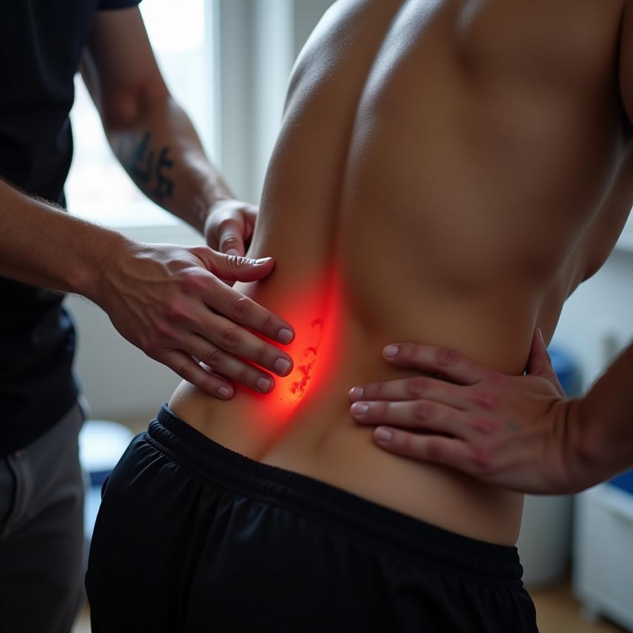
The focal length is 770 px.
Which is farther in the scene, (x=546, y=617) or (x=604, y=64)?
(x=546, y=617)

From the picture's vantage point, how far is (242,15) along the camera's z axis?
3.09 meters

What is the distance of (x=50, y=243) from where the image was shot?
956 mm

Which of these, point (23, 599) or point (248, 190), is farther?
point (248, 190)

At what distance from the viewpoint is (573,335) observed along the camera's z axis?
91.9 inches

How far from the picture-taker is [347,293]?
84 centimetres

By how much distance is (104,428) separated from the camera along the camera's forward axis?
2.69 meters

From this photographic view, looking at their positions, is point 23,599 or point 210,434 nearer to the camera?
point 210,434

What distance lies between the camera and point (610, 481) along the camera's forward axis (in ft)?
6.82

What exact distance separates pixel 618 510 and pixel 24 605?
1480 mm

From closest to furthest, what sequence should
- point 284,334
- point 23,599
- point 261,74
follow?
point 284,334 < point 23,599 < point 261,74

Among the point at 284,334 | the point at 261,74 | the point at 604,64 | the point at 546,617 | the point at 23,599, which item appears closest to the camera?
the point at 604,64

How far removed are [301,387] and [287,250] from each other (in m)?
0.16

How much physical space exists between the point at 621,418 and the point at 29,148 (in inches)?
37.1

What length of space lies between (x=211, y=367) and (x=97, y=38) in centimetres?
84

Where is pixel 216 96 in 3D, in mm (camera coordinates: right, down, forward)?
(-411, -899, 3156)

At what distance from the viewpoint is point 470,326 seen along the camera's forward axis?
80cm

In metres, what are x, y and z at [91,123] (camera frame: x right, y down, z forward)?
(-0.92, -0.79, 3.14)

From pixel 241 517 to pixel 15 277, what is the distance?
0.47m

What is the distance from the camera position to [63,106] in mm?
1244

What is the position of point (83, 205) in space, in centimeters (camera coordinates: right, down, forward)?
(-97, -46, 319)

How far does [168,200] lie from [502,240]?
84 cm

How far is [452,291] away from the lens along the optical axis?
0.79 m
